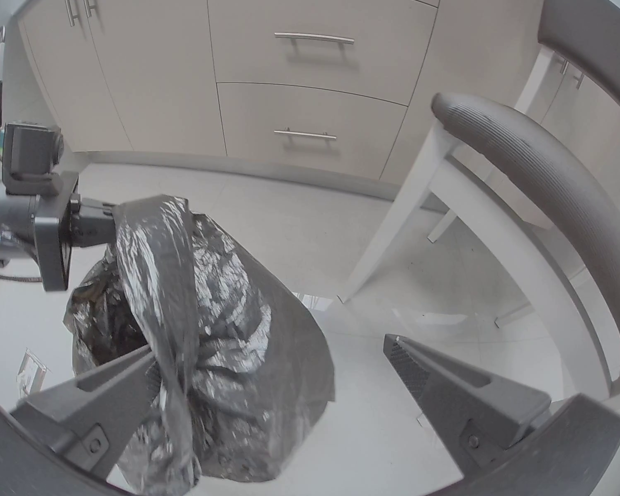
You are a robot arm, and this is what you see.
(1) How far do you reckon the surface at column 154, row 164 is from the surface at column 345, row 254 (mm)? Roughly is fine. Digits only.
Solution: 789
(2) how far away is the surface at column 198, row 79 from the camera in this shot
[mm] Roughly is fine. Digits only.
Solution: 377
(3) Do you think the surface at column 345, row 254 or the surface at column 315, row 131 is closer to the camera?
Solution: surface at column 315, row 131
